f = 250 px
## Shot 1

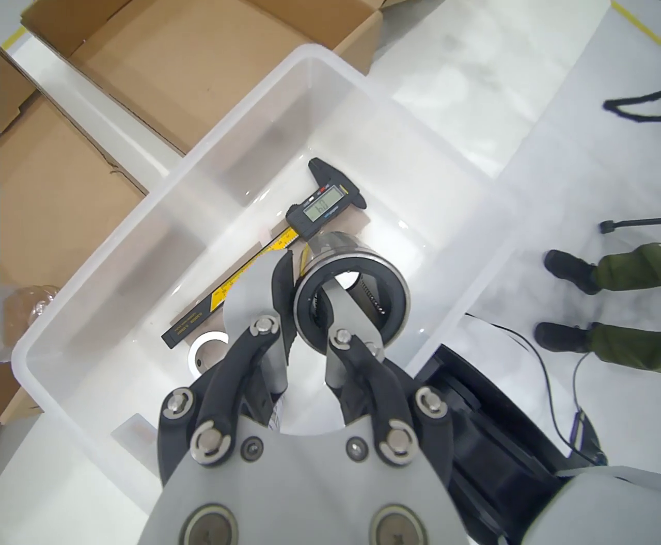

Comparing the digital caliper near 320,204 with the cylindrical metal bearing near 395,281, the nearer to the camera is the cylindrical metal bearing.
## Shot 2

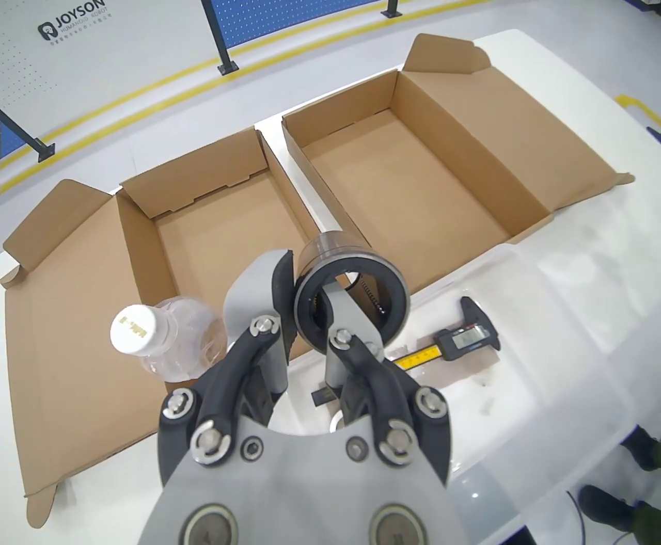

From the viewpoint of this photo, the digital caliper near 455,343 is 11 in away.
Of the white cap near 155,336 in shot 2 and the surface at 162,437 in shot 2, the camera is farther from the white cap near 155,336 in shot 2.
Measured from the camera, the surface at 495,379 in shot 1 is 24 in away.
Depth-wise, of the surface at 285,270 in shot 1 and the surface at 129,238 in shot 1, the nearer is the surface at 285,270 in shot 1.
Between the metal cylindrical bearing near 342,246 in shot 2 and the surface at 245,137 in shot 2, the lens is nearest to the metal cylindrical bearing near 342,246 in shot 2.
